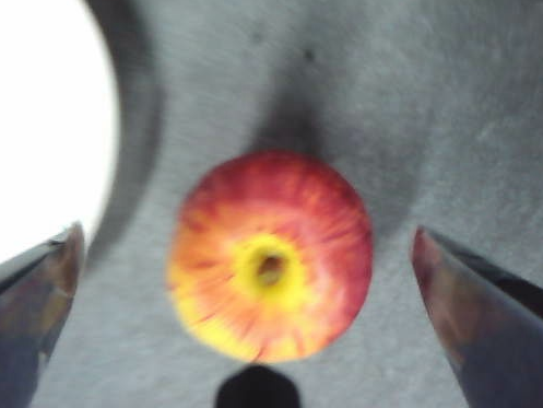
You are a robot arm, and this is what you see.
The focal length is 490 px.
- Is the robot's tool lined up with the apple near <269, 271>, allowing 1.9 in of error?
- yep
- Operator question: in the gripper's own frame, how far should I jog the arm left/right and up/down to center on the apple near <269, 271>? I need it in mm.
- right 6 mm, then down 20 mm
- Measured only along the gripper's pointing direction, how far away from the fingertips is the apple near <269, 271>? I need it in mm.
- 14 mm
